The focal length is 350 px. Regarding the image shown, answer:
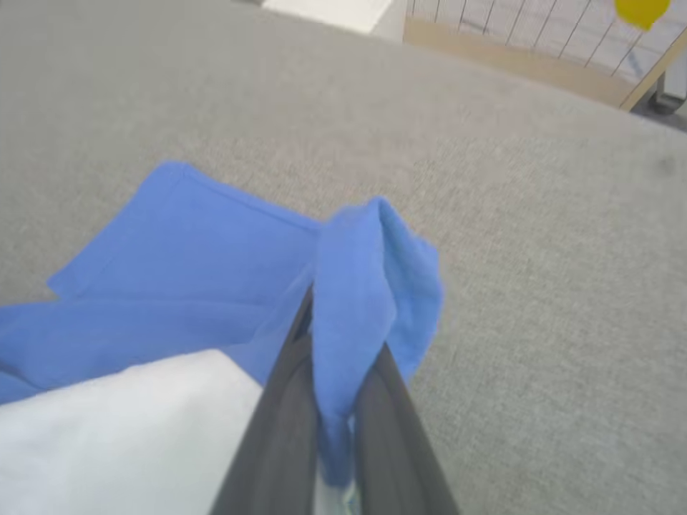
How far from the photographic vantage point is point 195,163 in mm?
220

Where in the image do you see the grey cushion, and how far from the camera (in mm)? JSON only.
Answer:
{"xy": [580, 286], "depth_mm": 187}

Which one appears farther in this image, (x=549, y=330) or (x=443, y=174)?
(x=443, y=174)

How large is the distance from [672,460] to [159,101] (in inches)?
13.78

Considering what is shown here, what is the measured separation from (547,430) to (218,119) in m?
0.254

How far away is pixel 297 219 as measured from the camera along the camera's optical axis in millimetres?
200

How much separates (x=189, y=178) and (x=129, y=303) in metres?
0.083

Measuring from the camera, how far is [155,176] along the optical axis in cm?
21.5

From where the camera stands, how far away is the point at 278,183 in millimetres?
213

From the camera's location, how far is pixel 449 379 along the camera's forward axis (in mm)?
169

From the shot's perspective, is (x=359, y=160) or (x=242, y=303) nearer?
(x=242, y=303)

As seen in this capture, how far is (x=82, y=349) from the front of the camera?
166 mm

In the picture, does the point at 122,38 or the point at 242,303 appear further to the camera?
the point at 122,38

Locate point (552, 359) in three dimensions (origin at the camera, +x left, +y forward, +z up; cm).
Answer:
(-9.9, 17.2, -4.8)

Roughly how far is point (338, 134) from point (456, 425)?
17.7cm

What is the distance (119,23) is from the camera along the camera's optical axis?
11.27 inches

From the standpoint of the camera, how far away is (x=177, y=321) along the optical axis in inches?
6.77

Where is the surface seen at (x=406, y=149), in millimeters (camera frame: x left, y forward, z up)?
(-40, 223, 67)

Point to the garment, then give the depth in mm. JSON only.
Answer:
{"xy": [186, 286], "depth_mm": 185}
